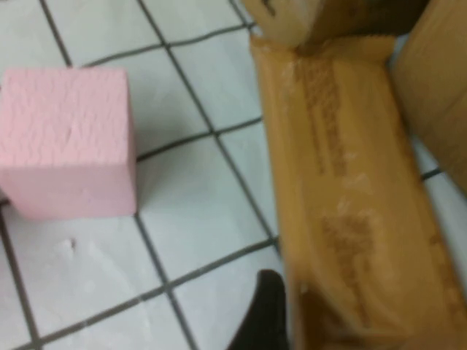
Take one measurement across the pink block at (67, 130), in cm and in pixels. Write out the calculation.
Real span ≈ 4.7 cm
Endpoints: (67, 69), (68, 218)
Span in pixels = sqrt((68 - 67)^2 + (218 - 69)^2) = 149 px
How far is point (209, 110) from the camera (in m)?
0.178
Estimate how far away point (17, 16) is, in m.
0.187
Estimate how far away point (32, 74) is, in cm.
13.2
